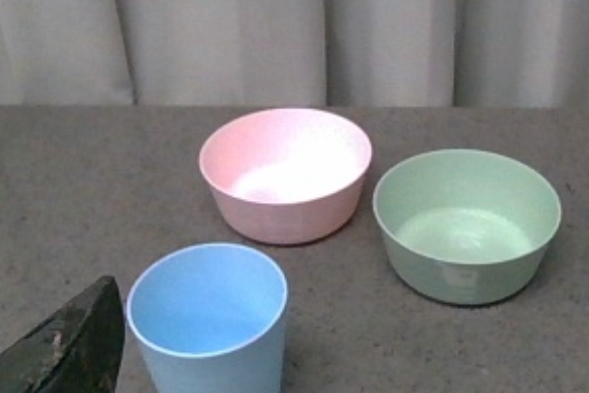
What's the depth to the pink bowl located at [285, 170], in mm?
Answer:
618 mm
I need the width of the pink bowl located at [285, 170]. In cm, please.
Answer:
11.3 cm
